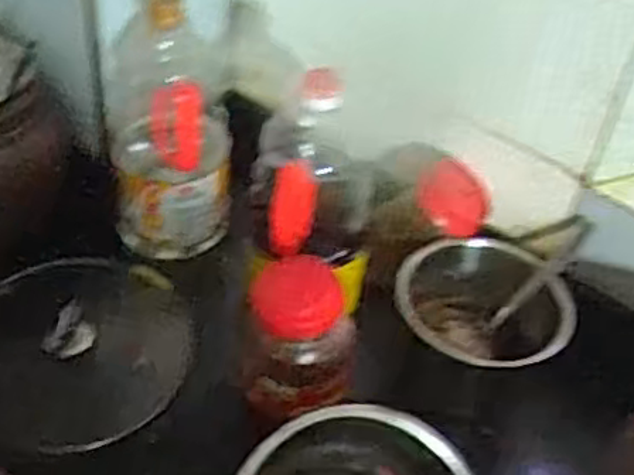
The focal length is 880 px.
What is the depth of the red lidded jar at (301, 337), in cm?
75.3
